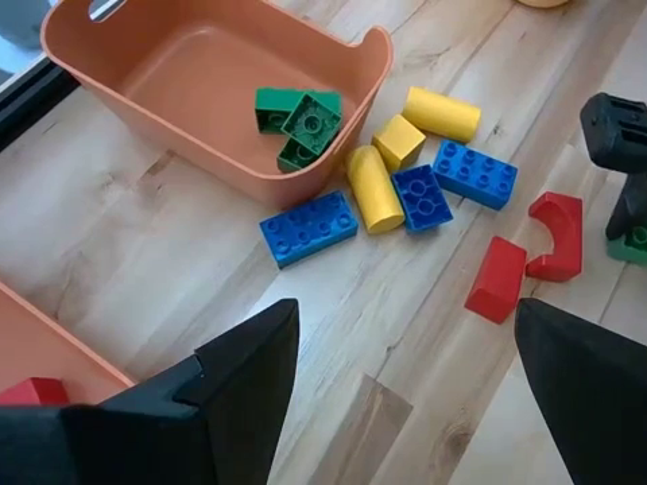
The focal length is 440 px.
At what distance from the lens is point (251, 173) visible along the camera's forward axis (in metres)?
0.262

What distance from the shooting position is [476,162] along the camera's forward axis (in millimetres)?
332

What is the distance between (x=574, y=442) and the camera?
0.077m

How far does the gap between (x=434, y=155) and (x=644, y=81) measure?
0.234 meters

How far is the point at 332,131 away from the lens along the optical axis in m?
0.311

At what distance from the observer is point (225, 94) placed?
372mm

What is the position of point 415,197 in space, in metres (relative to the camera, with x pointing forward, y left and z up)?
(0.319, -0.069, 0.033)

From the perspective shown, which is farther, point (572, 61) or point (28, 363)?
point (572, 61)

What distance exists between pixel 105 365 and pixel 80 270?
11.7 cm

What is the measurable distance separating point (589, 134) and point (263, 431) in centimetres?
26.6

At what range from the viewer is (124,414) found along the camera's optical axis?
0.146 ft

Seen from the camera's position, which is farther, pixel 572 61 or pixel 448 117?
pixel 572 61

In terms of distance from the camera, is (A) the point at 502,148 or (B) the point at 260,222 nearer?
(B) the point at 260,222

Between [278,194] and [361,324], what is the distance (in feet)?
0.354

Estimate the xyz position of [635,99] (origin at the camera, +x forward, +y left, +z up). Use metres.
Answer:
(0.382, -0.294, 0.136)

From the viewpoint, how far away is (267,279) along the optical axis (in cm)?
32.1

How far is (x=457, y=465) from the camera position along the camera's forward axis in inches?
10.94
